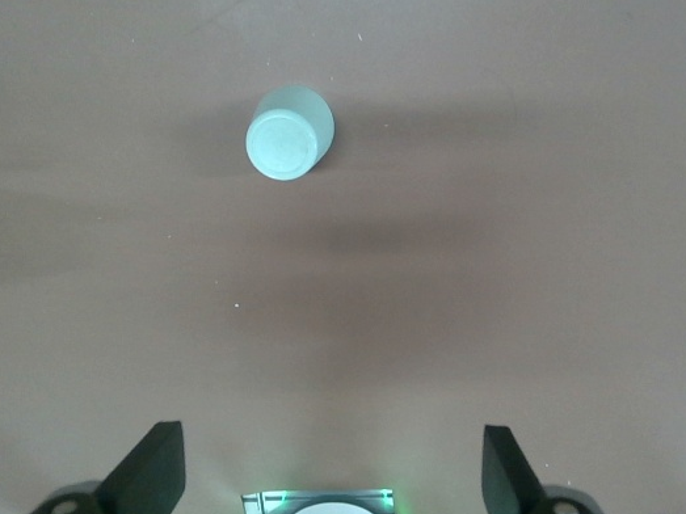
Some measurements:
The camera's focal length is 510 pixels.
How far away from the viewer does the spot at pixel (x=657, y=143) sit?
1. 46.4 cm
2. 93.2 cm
1.

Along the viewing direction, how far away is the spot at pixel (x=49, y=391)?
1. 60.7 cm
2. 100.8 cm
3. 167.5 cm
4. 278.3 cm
1.

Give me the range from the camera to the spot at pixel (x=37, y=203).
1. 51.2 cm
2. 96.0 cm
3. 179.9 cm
1.

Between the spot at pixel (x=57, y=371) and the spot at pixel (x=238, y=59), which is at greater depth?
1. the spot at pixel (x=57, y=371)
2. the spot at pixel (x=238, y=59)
1.

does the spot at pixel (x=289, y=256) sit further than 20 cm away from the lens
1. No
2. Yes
2.

